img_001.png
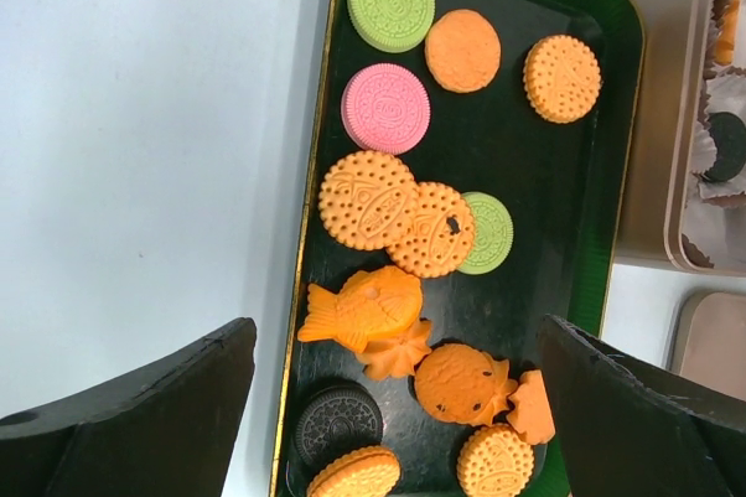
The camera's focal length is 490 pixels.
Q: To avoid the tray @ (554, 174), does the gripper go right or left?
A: left
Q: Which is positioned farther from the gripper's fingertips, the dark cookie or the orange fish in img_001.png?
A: dark cookie
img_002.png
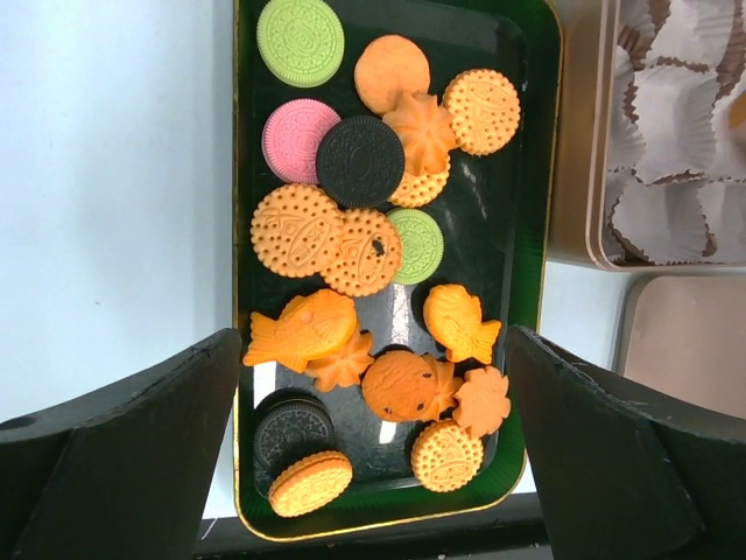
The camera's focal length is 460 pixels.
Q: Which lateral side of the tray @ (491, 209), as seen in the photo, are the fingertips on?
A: left
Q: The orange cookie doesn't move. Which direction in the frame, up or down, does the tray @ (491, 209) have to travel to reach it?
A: up
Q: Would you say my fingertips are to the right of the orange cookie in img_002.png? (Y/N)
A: N
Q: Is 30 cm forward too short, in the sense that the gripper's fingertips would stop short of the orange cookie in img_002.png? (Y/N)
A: N
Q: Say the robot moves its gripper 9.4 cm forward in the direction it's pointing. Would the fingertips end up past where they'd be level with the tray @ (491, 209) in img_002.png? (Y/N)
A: N
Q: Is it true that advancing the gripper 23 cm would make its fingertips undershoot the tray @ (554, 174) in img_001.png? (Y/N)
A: N
